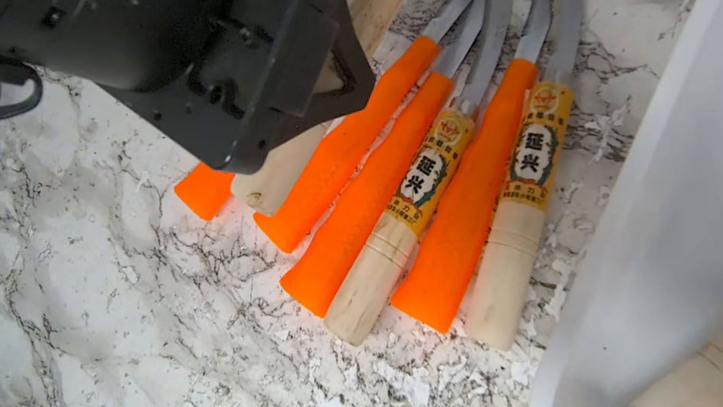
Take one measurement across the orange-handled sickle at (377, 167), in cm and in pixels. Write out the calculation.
Real span ≈ 14.2 cm
Edges: (300, 302), (432, 73)
Apparent span = √((432 - 300)² + (302 - 73)²) = 264 px
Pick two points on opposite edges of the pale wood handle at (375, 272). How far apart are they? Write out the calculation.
Real span ≈ 6.3 cm
Edges: (339, 336), (404, 223)
Apparent span = √((404 - 339)² + (336 - 223)²) = 130 px
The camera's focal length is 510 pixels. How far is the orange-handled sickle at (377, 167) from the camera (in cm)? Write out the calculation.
Depth = focal length · real span / apparent span = 510 · 14.2 / 264 = 27.4 cm
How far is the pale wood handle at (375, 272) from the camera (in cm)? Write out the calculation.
Depth = focal length · real span / apparent span = 510 · 6.3 / 130 = 24.7 cm
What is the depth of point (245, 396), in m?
0.29
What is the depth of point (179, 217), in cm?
33.4
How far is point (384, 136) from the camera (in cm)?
30.4
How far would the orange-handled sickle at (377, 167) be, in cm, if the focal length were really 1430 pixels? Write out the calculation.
Depth = focal length · real span / apparent span = 1430 · 14.2 / 264 = 76.9 cm
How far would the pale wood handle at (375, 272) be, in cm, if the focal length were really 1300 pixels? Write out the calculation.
Depth = focal length · real span / apparent span = 1300 · 6.3 / 130 = 63.0 cm
